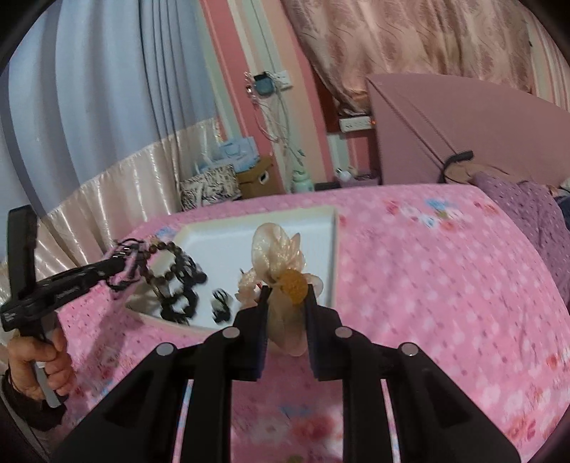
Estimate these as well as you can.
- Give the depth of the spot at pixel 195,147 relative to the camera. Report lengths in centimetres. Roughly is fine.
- It's roughly 95 cm from the lens.
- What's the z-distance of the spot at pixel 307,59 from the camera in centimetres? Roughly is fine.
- The spot at pixel 307,59 sits about 76 cm away.
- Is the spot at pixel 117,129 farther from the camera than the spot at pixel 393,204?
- Yep
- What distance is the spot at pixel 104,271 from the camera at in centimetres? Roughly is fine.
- The camera is 18 cm from the spot at pixel 104,271.
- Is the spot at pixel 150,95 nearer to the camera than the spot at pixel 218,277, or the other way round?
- The spot at pixel 218,277 is closest.
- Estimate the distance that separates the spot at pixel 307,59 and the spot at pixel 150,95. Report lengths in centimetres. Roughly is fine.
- Roughly 68 cm in a straight line.
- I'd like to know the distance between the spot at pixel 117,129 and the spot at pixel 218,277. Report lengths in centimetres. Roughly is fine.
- It comes to 64 cm.
